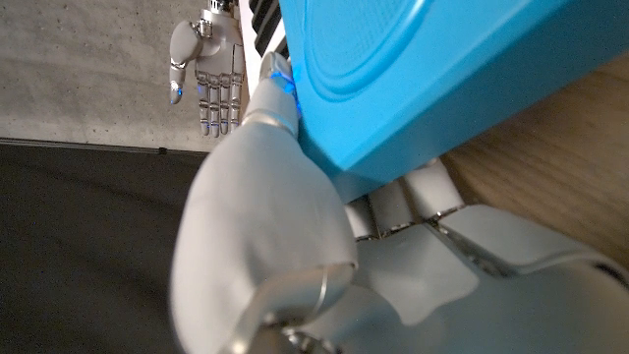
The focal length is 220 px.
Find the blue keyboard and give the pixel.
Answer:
[413, 69]

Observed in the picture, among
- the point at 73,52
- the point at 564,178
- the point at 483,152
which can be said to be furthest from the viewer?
the point at 73,52

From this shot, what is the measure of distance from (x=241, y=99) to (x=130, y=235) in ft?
1.489

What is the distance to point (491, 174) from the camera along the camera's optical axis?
0.124m

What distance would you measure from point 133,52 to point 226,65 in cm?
56.0

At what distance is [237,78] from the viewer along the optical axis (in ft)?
1.389

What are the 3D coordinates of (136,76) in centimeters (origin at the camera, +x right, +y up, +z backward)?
(-61.6, 35.2, -74.7)

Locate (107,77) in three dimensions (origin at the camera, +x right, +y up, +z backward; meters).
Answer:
(-0.688, 0.336, -0.721)

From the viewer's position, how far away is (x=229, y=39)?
396 mm

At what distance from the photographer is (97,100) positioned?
0.745 meters

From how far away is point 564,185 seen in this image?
0.326 ft

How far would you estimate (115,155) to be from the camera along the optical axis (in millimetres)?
755

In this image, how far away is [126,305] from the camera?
466mm

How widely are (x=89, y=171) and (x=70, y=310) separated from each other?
0.422 meters

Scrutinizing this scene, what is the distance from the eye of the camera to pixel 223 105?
441 mm

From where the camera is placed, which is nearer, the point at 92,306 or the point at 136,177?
the point at 92,306

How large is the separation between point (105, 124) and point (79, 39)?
0.809 feet

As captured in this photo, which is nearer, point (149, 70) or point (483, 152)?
point (483, 152)
